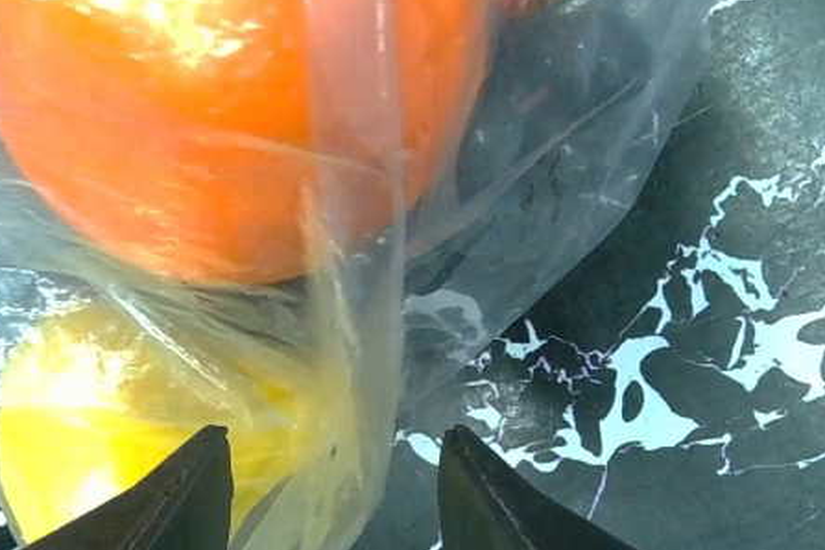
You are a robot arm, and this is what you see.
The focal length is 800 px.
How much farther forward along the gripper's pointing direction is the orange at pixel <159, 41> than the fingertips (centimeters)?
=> About 1.6 centimeters.
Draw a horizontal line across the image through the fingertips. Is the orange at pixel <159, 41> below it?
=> No.
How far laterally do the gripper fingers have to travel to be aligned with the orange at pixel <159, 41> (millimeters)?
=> 22 millimeters to the left.
